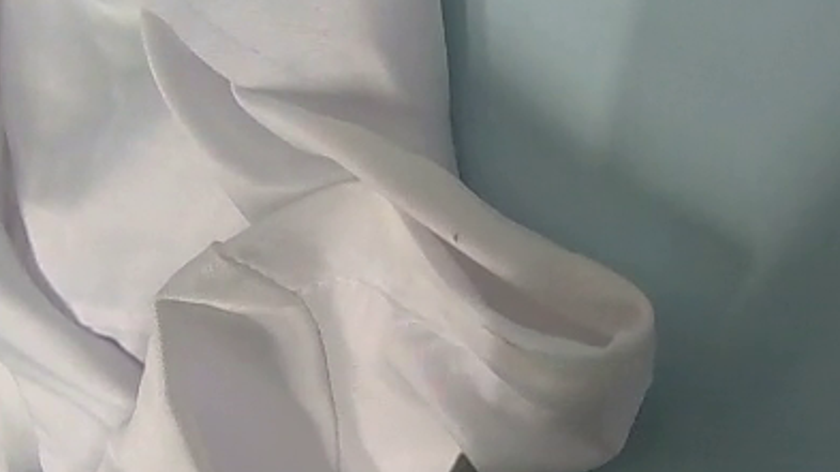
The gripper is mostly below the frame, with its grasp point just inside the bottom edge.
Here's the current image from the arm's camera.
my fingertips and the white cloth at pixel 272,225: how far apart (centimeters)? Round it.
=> I estimate 6 cm.
